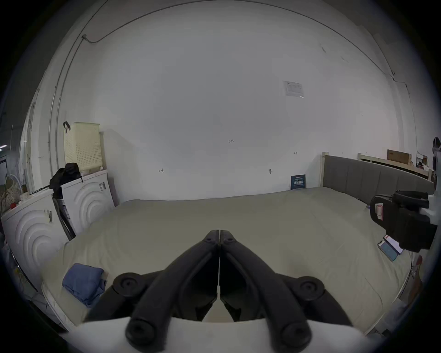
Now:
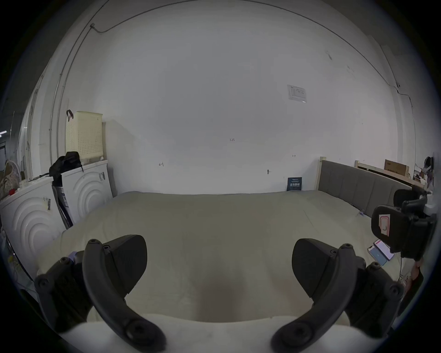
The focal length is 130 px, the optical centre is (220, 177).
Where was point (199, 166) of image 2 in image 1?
[199, 170]
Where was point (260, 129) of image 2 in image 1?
[259, 129]
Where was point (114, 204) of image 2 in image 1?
[115, 214]
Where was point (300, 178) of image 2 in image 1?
[303, 176]
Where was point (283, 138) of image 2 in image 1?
[283, 136]
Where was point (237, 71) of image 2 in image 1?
[231, 71]
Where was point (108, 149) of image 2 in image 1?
[108, 159]
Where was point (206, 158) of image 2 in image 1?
[205, 162]
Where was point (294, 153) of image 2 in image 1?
[296, 150]
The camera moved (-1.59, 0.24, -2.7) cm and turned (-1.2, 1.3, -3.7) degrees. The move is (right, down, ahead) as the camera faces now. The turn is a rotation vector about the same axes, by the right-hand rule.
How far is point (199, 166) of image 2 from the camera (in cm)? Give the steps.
Match in image 1: (199, 170)
Lens distortion: small
Without the rotation = (199, 170) rotated by (1.2, -1.3, 3.7) degrees = (197, 166)
Disparity in x = 197 - 199 = -2 px, too small to triangulate
Depth by eye ≈ 111.3 cm
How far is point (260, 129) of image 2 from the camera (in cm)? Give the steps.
Match in image 1: (259, 129)
Lens distortion: small
Without the rotation = (259, 129) rotated by (1.2, -1.3, 3.7) degrees = (259, 129)
Disparity in x = 259 - 260 = -1 px, too small to triangulate
Depth by eye ≈ 105.6 cm
